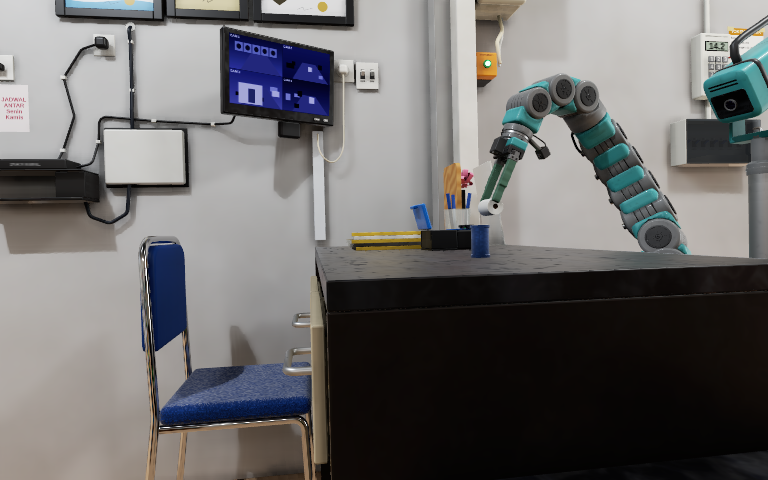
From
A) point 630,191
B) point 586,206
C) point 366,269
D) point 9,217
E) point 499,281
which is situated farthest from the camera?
point 586,206

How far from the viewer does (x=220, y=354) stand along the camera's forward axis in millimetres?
1753

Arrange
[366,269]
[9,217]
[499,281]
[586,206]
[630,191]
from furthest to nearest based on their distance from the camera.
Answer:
[586,206] > [9,217] > [630,191] > [366,269] > [499,281]

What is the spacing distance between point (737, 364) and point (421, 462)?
1.185ft

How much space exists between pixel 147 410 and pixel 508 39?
1.946m

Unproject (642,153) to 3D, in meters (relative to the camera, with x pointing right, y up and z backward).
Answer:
(1.074, 0.359, -1.998)

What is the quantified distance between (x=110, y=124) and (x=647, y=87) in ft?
6.855

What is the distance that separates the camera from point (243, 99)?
1564 millimetres

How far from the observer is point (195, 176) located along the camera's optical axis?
1732mm

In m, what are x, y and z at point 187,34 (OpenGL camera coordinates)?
(-0.703, 0.736, -1.722)

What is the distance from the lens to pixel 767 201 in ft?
3.156

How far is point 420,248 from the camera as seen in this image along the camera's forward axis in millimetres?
1217

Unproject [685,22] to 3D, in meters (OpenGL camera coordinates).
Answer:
(1.267, 0.914, -2.021)

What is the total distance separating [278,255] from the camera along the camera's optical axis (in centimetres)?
178.0

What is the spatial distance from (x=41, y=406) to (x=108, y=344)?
11.82 inches

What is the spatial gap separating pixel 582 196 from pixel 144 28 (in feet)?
5.806

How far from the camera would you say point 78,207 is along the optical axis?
1.675m

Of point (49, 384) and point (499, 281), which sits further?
point (49, 384)

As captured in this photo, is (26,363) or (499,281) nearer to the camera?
(499,281)

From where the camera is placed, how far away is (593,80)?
196.1 cm

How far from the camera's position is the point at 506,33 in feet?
6.242

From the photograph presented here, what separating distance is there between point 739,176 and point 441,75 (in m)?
1.390
